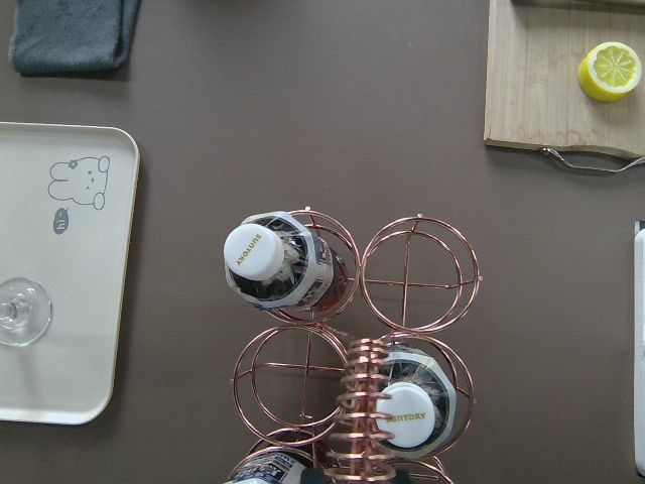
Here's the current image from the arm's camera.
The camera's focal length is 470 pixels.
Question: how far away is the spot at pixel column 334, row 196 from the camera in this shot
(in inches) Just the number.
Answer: 19.9

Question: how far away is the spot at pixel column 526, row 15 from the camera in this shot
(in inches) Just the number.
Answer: 20.6

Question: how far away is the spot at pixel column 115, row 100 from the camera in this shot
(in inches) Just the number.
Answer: 20.5

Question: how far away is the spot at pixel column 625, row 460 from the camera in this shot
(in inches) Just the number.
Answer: 18.3

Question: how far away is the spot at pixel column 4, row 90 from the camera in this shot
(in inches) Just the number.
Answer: 20.5

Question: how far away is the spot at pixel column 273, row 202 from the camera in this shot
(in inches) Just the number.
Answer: 19.8

